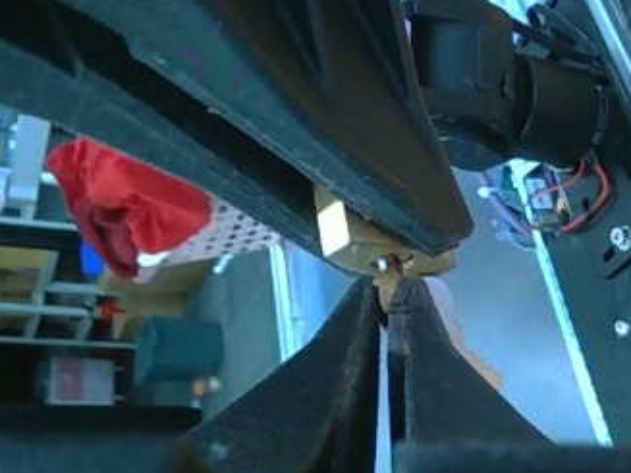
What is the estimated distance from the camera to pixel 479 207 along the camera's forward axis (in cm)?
61.4

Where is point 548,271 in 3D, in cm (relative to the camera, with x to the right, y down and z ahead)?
(15.2, 2.3, 52.5)

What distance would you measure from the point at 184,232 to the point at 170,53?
0.730 metres

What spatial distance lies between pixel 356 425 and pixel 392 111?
0.081 meters

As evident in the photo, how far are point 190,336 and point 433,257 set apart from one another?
163.31 inches

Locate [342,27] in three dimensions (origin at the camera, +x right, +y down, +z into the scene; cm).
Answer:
(0.5, -3.9, 15.4)

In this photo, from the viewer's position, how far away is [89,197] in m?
0.813

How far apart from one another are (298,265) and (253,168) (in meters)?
0.816

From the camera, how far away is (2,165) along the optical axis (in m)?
0.887

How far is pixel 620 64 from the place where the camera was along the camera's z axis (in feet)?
1.584

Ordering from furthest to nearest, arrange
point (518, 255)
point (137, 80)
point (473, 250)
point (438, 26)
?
point (473, 250), point (518, 255), point (438, 26), point (137, 80)

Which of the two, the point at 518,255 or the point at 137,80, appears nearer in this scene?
the point at 137,80

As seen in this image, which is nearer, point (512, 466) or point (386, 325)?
point (512, 466)

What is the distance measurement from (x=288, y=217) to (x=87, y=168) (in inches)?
27.28

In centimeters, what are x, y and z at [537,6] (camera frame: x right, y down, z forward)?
(15.0, -15.5, 54.0)

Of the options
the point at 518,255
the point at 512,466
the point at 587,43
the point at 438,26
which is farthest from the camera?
the point at 518,255

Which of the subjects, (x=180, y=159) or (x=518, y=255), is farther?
(x=518, y=255)

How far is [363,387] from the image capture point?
0.096 metres

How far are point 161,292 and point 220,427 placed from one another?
4.874 metres

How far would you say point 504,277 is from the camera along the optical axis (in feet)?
1.881

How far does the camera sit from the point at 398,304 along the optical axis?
0.128 metres

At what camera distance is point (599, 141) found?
48.1cm

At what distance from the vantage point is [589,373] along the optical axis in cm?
48.0
